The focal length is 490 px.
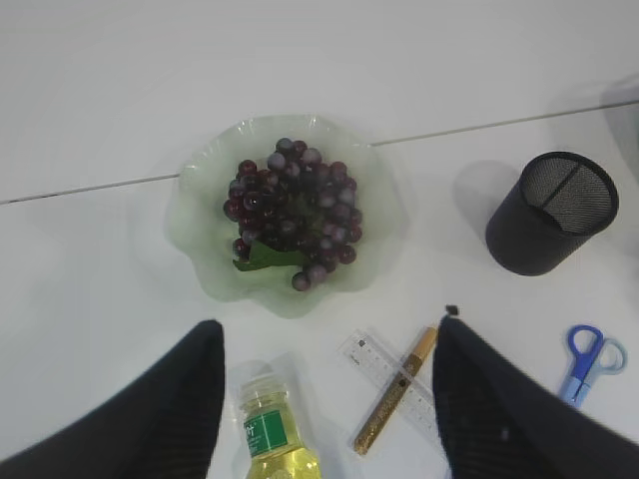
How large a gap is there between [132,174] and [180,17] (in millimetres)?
240

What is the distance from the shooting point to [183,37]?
63.7 centimetres

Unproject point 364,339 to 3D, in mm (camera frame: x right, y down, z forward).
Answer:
(42, 111, 469)

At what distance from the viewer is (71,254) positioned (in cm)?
50.9

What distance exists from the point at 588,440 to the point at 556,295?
464 millimetres

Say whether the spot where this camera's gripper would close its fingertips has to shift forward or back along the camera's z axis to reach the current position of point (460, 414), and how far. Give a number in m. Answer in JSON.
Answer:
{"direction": "back", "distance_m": 0.021}

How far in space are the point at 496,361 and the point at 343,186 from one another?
0.400 m

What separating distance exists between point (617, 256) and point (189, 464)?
1.732ft

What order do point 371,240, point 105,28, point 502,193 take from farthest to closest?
point 105,28
point 502,193
point 371,240

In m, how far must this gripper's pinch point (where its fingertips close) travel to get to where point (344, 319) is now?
0.365

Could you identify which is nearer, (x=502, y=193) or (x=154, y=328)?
(x=154, y=328)

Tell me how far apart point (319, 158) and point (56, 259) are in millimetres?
288

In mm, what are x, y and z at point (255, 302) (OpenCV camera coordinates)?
(-65, 79, 487)

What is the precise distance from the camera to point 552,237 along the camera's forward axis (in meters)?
0.418

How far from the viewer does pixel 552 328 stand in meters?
0.475

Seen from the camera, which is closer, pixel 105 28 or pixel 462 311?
pixel 462 311

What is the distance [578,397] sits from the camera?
17.46 inches

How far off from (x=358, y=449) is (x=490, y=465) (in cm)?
37.2

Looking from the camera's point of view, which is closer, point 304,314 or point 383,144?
point 304,314

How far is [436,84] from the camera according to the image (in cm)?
60.2

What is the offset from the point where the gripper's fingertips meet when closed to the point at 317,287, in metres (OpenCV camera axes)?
(-0.005, 0.030, 0.346)

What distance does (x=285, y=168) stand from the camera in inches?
18.95

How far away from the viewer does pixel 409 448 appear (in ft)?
1.408

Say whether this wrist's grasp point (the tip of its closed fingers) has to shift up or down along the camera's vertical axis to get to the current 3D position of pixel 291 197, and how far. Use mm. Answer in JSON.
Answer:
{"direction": "up", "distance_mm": 58}

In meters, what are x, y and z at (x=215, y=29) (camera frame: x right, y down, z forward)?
(-0.137, -0.252, 0.642)

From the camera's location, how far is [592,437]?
0.071 m

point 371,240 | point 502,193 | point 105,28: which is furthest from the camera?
point 105,28
